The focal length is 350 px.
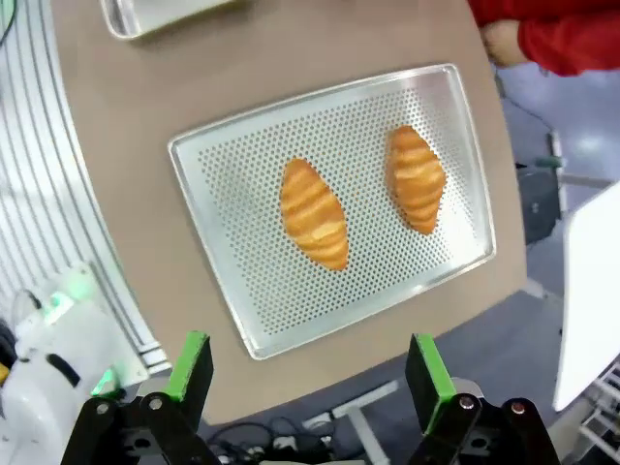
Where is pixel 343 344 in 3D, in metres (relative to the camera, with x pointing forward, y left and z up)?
(0.494, -0.046, -0.153)

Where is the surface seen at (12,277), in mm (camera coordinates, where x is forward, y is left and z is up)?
(472, 553, -70)

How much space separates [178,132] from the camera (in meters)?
0.38

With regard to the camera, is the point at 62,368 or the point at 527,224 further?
the point at 527,224

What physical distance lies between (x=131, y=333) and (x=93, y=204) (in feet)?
0.77

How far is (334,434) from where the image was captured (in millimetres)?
1647

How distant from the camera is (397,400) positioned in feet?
5.53

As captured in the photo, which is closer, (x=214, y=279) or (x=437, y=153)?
(x=214, y=279)

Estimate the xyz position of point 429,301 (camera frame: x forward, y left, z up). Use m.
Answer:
(0.514, -0.182, -0.096)

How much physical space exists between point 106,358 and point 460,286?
59.2 cm

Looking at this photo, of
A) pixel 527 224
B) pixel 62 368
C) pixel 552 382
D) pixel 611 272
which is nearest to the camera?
pixel 62 368

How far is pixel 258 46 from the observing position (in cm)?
38.3

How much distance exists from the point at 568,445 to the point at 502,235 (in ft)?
12.29

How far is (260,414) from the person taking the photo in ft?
4.99

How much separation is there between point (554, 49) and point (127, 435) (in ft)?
2.13

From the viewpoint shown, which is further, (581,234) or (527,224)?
(527,224)

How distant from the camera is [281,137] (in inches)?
16.26

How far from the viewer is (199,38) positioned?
0.36 m

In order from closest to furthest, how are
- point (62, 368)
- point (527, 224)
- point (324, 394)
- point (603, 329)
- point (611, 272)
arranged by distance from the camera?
point (62, 368), point (611, 272), point (603, 329), point (527, 224), point (324, 394)

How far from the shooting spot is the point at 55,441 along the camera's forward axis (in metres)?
0.27

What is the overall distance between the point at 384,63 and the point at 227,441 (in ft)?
5.70

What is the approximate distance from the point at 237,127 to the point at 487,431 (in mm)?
394

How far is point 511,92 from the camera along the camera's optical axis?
4.857 feet
